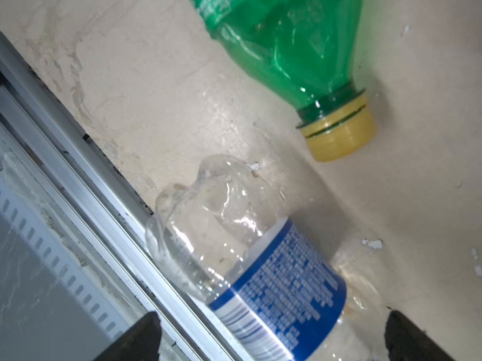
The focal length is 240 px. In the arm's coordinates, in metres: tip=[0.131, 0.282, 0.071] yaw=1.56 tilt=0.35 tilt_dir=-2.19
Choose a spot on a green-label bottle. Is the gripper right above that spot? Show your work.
Green-label bottle: at (285, 33)
Spot straight below the gripper: (276, 316)
Offset right in the picture ≈ 0.000 m
Offset up in the picture ≈ 0.104 m
Picture right, in the arm's axes = (cos(yaw), sin(yaw)) = (cos(1.56), sin(1.56)) = (0.011, 1.000)
Picture up, in the arm's axes = (-sin(yaw), cos(yaw)) = (-1.000, 0.011)
Move = offset right * picture right + offset up * picture up = 0.000 * (0.011, 1.000) + 0.104 * (-1.000, 0.011) = (-0.104, 0.001) m
New position = tip + move = (0.131, 0.282) + (-0.104, 0.001) = (0.027, 0.283) m
Distance to move = sqrt((-0.104)^2 + 0.001^2) = 0.104 m
Lined up (within 0.02 m)? 0.104 >= 0.02, so no
